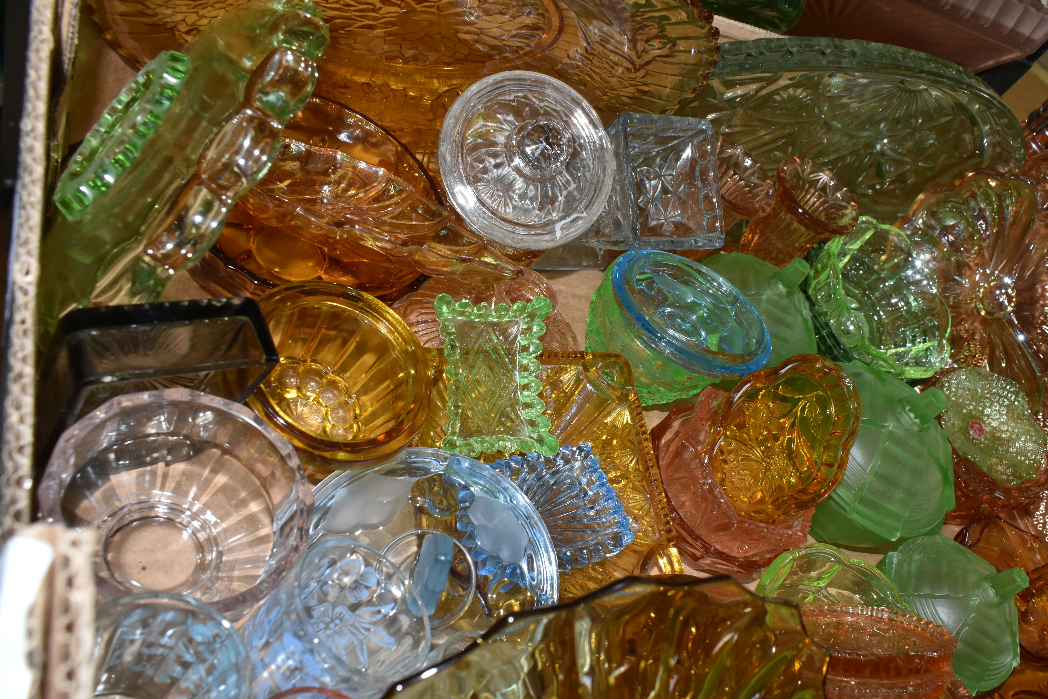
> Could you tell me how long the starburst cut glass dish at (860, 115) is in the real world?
I make the starburst cut glass dish at (860, 115) about 233 millimetres.
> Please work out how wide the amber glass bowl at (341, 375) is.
It measures about 97 millimetres.
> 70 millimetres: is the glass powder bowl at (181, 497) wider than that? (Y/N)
Y
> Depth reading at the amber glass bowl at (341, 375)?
528 millimetres, roughly.
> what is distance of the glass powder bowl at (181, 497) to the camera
That's 460 millimetres.
